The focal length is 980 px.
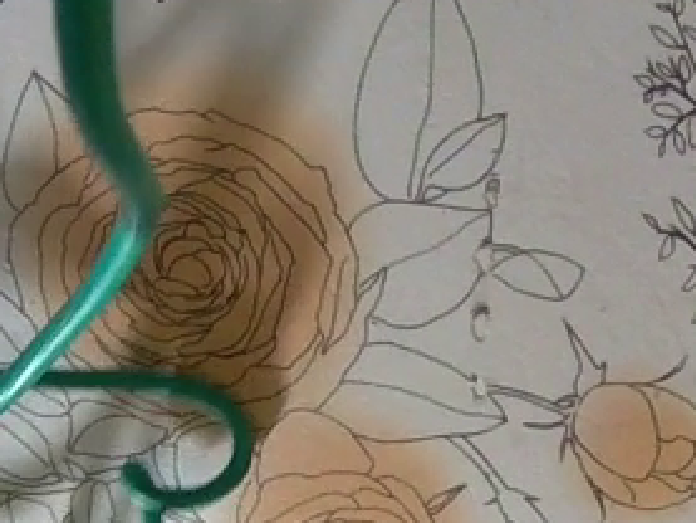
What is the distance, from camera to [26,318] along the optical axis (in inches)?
4.68

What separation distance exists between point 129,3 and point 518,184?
0.154ft

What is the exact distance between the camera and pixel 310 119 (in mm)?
109

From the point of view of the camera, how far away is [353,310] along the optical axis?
115 millimetres

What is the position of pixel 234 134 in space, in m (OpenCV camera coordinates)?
(-0.012, -0.014, 0.110)

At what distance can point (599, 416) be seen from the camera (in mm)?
115

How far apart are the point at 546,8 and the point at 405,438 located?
0.172 feet

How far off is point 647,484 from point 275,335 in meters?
0.048

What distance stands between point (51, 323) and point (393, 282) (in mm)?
41

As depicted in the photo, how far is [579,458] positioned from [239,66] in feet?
0.199

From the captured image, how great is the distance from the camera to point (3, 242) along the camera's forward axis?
0.382 feet

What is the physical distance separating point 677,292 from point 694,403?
1.4 centimetres

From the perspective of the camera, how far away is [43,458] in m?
0.124

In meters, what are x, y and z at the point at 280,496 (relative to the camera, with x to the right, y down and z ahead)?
(-0.008, 0.029, 0.122)

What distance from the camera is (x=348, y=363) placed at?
116 mm

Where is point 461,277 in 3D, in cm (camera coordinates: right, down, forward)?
(1.3, 0.2, 11.2)

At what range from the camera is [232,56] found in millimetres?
108

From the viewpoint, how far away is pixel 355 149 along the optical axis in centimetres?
10.9
